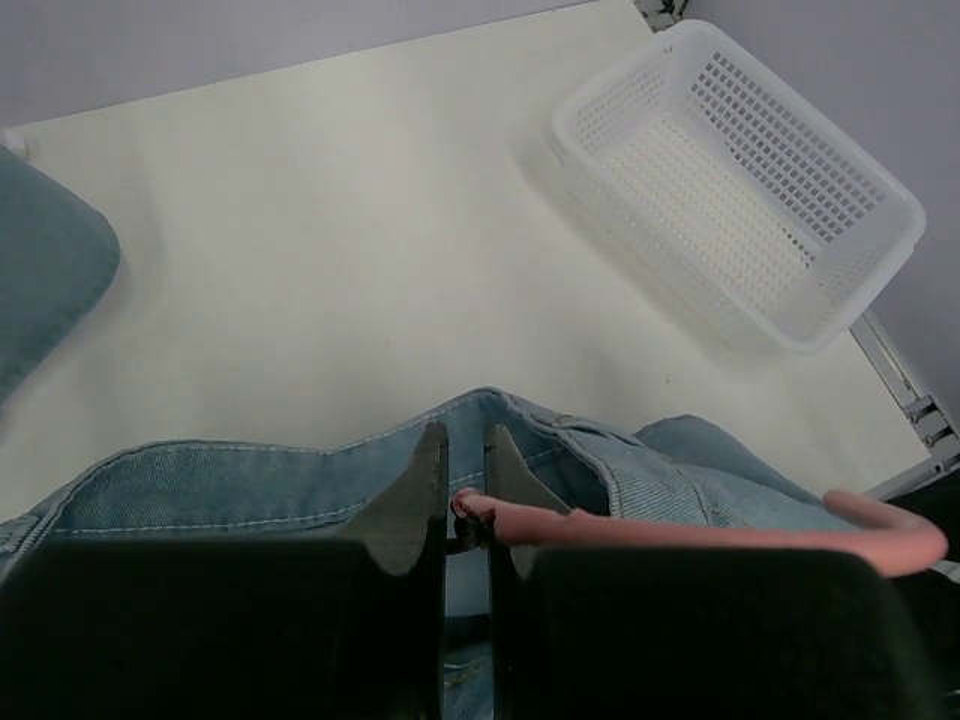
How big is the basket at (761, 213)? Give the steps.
True size ≈ 35.2 cm
Edge pixels: (605, 72), (865, 308)
Apparent size = sqrt((865 - 605)^2 + (308 - 72)^2) = 351 px
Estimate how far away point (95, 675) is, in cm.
3.0
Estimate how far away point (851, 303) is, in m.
0.557
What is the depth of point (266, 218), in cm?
61.4
